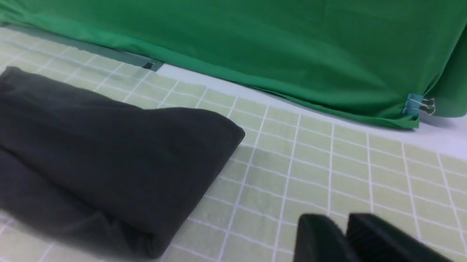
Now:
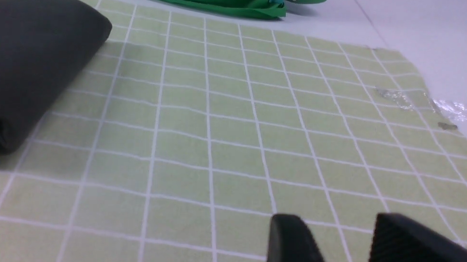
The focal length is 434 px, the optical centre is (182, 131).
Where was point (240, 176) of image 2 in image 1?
out of view
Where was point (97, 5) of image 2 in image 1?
[232, 106]
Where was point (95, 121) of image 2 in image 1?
[222, 231]
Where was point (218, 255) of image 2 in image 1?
out of view
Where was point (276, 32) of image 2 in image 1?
[407, 146]
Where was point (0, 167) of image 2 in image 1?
out of view
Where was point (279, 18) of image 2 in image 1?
[411, 129]
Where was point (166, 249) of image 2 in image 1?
out of view
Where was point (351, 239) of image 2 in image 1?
out of view
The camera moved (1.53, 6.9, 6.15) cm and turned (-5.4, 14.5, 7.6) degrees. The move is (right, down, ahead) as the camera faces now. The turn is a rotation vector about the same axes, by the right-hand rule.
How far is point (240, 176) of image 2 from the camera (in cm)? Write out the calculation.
Same point in image 1: out of view, so can't triangulate
Depth by eye ≈ 35.6 cm
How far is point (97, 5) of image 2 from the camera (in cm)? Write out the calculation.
Same point in image 1: (232, 106)
Lens distortion: small
Without the rotation = (232, 106) rotated by (5.4, -14.5, -7.6) degrees = (115, 65)
Shift in y = 65 - 5 = 60 px
Pixels from centre = 65 - 131 = -66 px
Depth = (focal length × move down - pixels from centre × move ahead) / shift = (434 × 6.9 - (-66) × 6.15) / 60 = (2994.6 - (-405.9)) / 60 = 3400.5 / 60 = 56.7 cm
